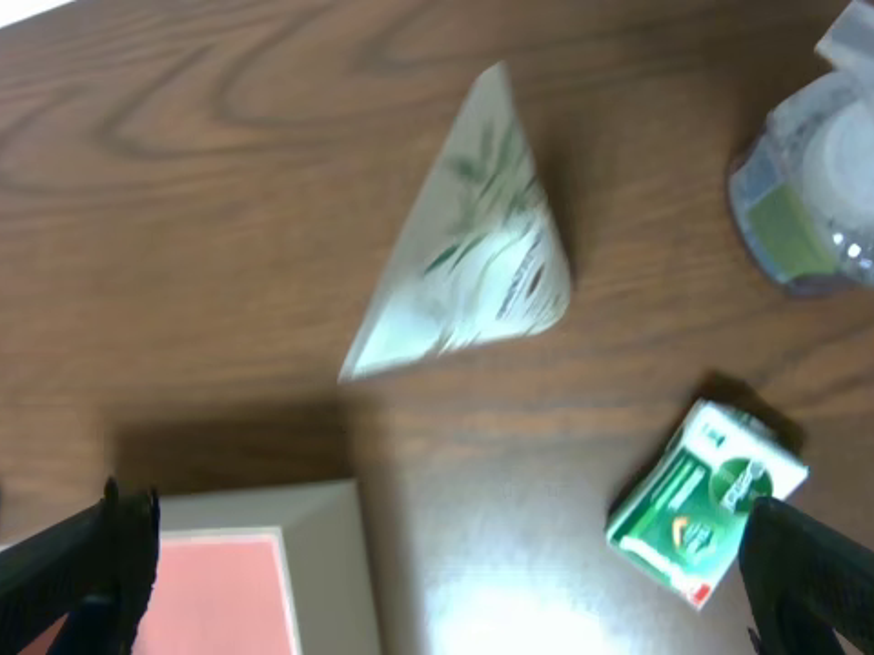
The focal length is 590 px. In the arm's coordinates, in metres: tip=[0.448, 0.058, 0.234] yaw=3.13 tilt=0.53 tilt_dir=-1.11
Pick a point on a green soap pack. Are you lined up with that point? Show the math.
Green soap pack: at (681, 515)
Going straight down, the gripper lands at: (563, 405)
Error right in the image ≈ 0.060 m
Error up in the image ≈ -0.048 m
Image right, in the arm's axes = (cos(yaw), sin(yaw)) = (cos(3.13), sin(3.13)) = (-1.000, 0.012)
Image up, in the arm's axes = (-sin(yaw), cos(yaw)) = (-0.012, -1.000)
Move = error right × image right + error up × image up = 0.060 × (-1.000, 0.012) + (-0.048) × (-0.012, -1.000) = (-0.059, 0.049) m
New position = tip + move = (0.448, 0.058) + (-0.059, 0.049) = (0.389, 0.107) m
Distance to move = √((-0.059)² + 0.049²) = 0.077 m
Lined up (within 0.02 m)? 0.077 ≥ 0.02, so no
